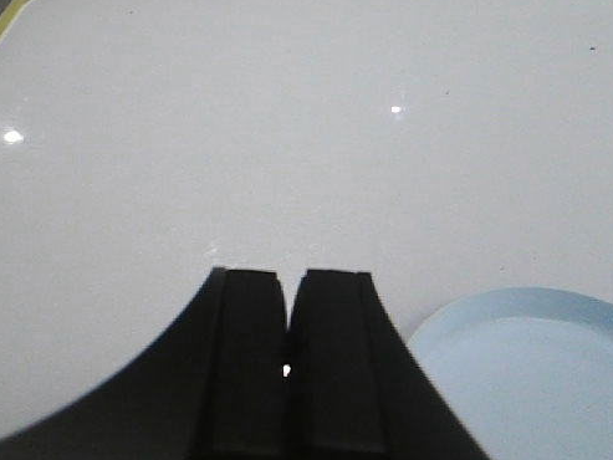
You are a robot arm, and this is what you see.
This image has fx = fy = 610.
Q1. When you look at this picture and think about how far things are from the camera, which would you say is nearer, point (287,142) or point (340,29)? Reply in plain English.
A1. The nearer one is point (287,142).

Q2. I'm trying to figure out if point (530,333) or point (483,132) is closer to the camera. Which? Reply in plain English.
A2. It's point (530,333).

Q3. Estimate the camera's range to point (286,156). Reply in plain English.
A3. It's 51.0 cm away.

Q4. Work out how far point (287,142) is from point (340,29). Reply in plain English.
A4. Roughly 19.5 cm.

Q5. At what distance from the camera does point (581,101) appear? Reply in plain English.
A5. 53.9 cm from the camera.

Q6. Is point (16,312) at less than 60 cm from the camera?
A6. Yes.

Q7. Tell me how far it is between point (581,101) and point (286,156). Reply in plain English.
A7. The distance is about 26.5 cm.

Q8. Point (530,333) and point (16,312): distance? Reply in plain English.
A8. I'd say 33.4 cm.

